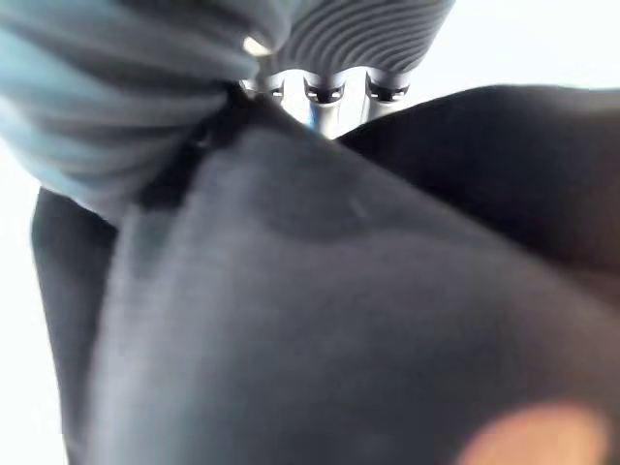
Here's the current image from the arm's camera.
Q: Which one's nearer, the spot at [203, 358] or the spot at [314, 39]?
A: spot at [203, 358]
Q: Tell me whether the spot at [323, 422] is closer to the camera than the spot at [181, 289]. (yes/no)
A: Yes.
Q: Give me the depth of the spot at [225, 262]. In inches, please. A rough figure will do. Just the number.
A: 3
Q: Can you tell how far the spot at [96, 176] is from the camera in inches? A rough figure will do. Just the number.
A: 3
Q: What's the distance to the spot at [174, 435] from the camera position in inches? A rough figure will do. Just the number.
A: 3
